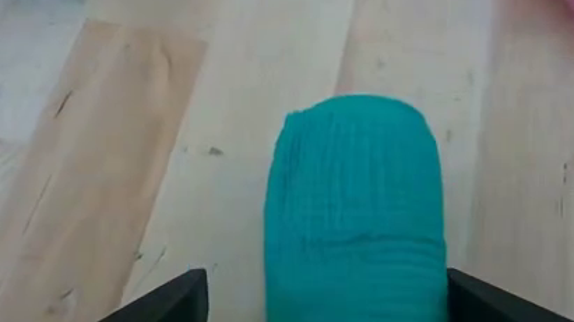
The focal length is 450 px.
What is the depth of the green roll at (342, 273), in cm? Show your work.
Real size ≈ 3.9 cm
Opposite edges: (264, 273), (446, 273)
Size in the image = 446 − 264 = 182 px
Depth = focal length × real size / size in the image = 450 × 3.9 / 182 = 9.6 cm
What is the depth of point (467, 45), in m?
0.148
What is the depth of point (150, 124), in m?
0.138
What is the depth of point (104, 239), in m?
0.126
